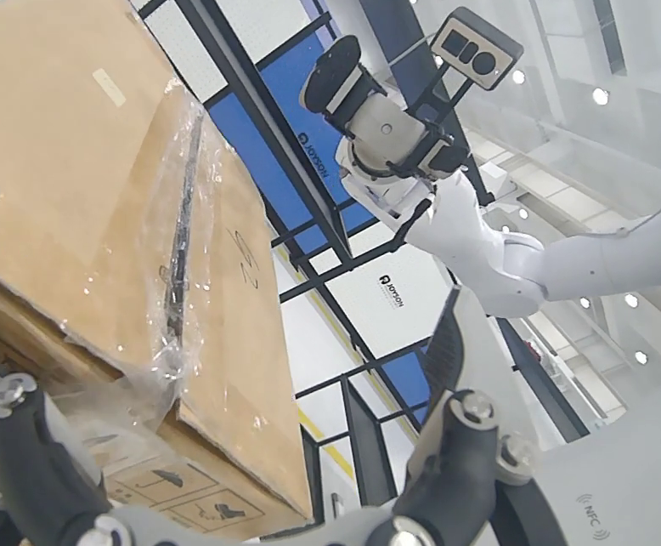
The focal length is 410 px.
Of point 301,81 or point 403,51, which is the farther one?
point 301,81

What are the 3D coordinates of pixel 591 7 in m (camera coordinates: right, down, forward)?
(2.660, -2.700, 4.442)

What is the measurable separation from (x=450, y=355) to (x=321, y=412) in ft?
8.649

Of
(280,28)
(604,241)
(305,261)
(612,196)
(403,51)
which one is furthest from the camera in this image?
(612,196)

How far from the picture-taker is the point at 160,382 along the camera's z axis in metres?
0.125

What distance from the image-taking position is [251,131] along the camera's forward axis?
2.953 m

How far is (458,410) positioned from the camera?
0.084 meters

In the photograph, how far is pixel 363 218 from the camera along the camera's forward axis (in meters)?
3.253

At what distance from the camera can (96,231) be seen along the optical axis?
0.429 feet

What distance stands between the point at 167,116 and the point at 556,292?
0.562 meters

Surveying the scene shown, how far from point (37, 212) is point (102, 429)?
0.072 m

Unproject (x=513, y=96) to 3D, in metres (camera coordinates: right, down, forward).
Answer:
(2.383, -2.311, 5.739)

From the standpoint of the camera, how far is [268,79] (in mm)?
2794

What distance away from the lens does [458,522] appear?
0.067 m

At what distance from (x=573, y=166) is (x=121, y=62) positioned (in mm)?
6135

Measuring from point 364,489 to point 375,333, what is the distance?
2705 mm

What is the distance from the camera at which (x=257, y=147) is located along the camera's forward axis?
301.6 centimetres

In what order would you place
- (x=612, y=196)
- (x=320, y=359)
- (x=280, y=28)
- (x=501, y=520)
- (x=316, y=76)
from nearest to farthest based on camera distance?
1. (x=501, y=520)
2. (x=316, y=76)
3. (x=280, y=28)
4. (x=320, y=359)
5. (x=612, y=196)

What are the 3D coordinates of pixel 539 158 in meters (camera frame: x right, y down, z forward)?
(2.643, -1.455, 5.639)

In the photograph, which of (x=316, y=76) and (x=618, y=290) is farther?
(x=618, y=290)

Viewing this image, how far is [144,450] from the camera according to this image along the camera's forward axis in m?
0.134

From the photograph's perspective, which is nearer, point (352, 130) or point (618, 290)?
point (352, 130)

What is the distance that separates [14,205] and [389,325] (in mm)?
4016
